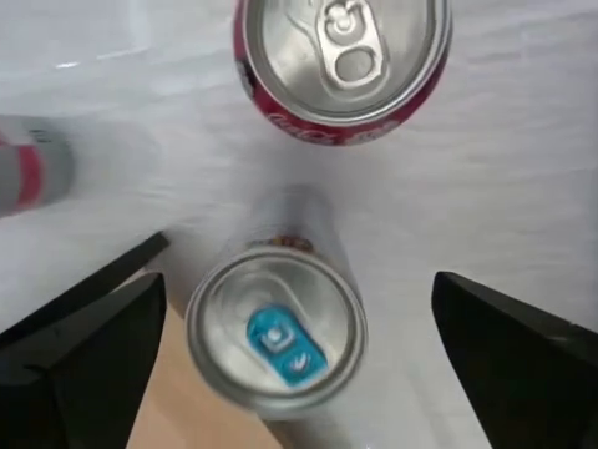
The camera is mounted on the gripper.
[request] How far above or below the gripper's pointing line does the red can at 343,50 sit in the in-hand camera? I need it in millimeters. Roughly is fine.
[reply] up 62
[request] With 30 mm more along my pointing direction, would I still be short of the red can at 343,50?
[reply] No
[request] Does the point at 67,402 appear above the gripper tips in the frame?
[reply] No
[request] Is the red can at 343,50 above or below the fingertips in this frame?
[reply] Above
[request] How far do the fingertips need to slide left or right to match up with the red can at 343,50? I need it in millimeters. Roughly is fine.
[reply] right 10
